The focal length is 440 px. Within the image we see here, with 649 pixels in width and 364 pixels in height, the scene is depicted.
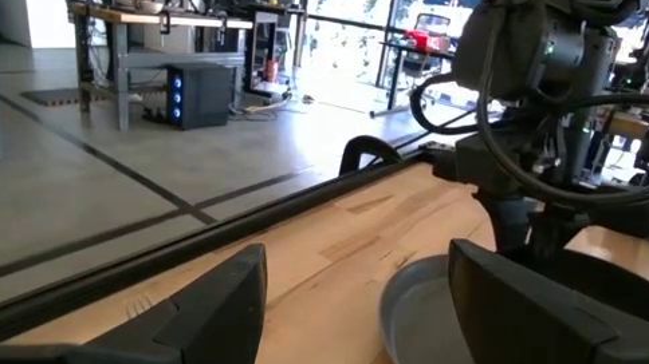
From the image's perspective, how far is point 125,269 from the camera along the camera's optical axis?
373mm

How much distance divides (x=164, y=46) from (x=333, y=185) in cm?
341.2

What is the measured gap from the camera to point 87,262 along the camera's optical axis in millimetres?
1808

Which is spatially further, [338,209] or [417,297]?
[338,209]

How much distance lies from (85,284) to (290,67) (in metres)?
4.854

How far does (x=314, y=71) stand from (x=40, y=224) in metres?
3.653

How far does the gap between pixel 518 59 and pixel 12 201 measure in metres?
2.582

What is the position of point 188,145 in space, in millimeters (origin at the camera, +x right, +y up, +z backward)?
(-1033, 279, -3272)

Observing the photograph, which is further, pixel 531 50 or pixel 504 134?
pixel 504 134

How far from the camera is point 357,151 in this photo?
76.3cm

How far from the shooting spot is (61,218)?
2100 mm

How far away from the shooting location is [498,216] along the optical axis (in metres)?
0.362

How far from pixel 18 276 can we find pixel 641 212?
2.018 meters

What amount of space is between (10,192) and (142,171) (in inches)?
28.06

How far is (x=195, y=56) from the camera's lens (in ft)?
11.620

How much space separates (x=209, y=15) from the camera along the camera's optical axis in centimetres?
330.9

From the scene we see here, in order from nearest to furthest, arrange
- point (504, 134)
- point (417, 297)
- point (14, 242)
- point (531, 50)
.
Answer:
point (531, 50) → point (504, 134) → point (417, 297) → point (14, 242)

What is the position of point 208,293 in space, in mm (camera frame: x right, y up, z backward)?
(-20, -20, -75)

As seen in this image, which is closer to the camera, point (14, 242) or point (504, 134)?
point (504, 134)

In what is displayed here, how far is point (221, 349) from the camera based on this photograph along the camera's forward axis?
0.072 metres

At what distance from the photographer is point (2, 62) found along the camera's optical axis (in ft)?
15.288

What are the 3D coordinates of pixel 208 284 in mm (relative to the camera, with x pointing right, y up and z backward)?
(-21, -19, -80)

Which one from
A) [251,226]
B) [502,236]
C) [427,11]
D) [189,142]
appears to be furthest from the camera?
[427,11]
